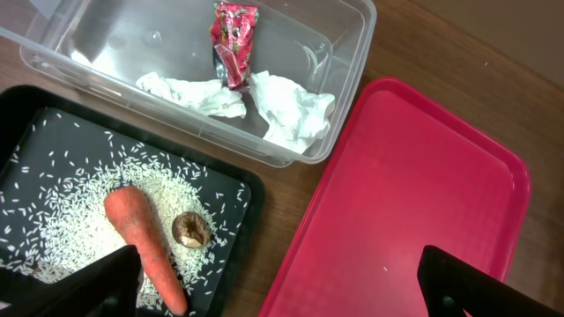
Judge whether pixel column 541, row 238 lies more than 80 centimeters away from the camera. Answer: no
